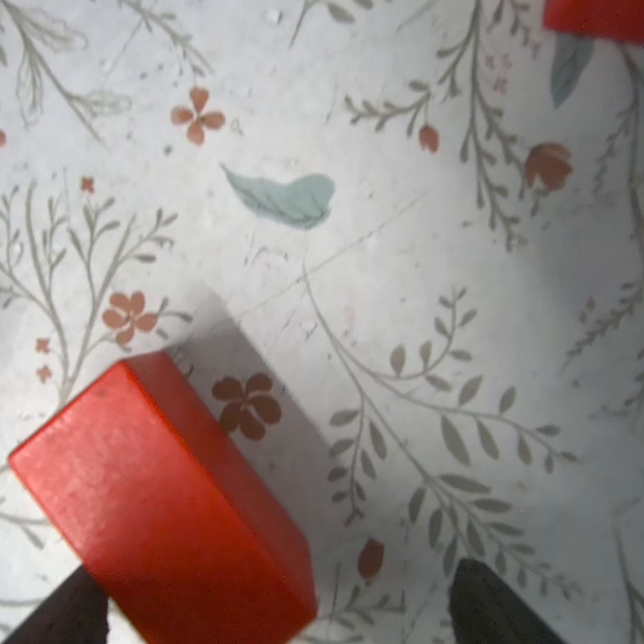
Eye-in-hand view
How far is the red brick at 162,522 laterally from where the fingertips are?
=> left 2.3 centimeters
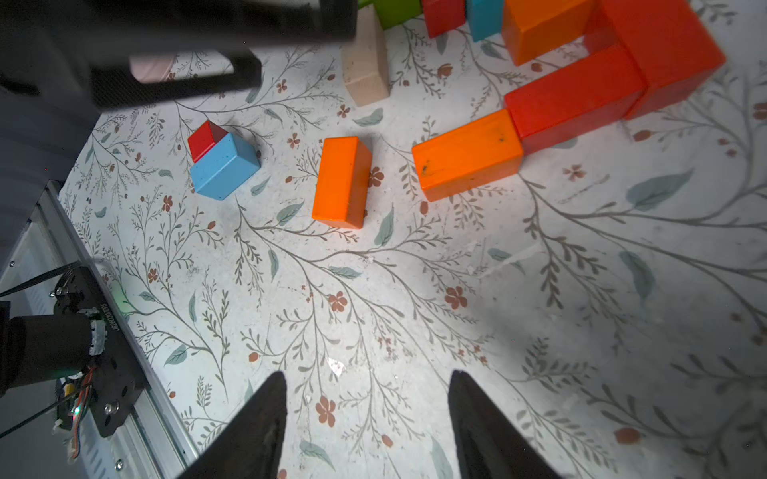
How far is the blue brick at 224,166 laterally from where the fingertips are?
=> left 13.3 centimeters
